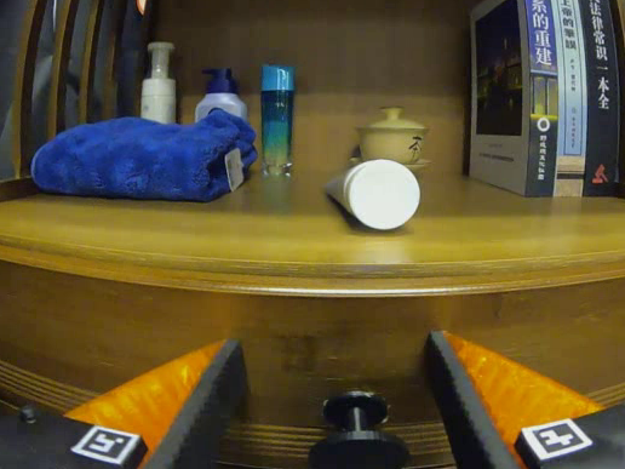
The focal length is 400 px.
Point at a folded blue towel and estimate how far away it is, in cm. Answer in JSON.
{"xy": [144, 158], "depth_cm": 28.0}
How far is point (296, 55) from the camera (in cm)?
50.4
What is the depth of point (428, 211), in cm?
26.2
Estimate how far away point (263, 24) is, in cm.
49.7
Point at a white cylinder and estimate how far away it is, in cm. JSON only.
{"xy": [374, 192], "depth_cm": 20.5}
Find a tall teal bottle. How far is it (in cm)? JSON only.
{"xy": [275, 115], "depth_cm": 47.1}
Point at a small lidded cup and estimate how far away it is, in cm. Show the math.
Location: (390, 135)
Endpoints: (358, 132), (423, 139)
Span in the image = √((423 − 358)² + (139 − 132)²) = 65 px
Real span ≈ 7.3 cm
Depth = focal length × real span ÷ span in the image = 400 × 7.3 ÷ 65 = 44.9 cm
